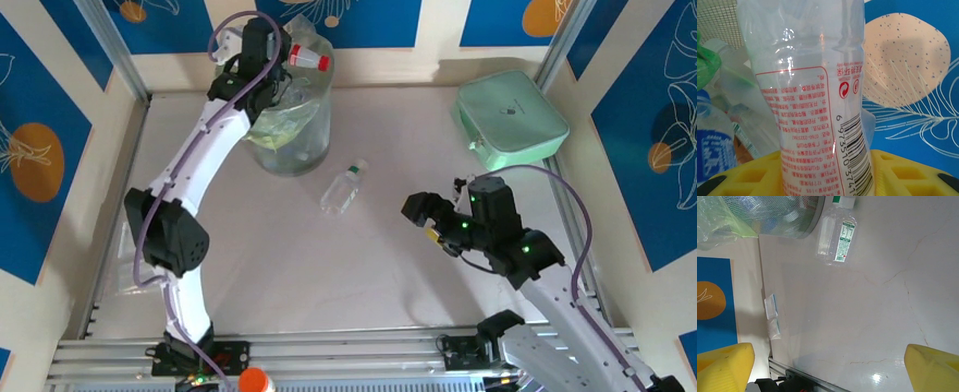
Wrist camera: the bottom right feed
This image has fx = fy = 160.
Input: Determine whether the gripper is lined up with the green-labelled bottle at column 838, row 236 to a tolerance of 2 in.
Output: Yes
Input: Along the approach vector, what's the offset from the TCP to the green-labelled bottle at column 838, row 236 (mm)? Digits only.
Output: 245
